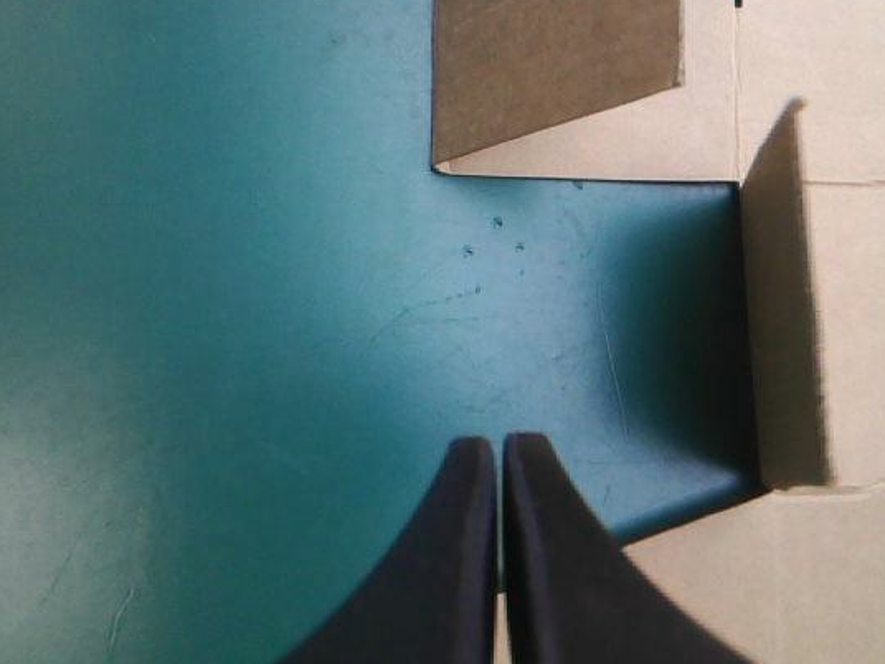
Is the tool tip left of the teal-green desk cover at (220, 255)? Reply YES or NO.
NO
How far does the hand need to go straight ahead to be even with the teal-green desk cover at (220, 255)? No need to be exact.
0.14 metres
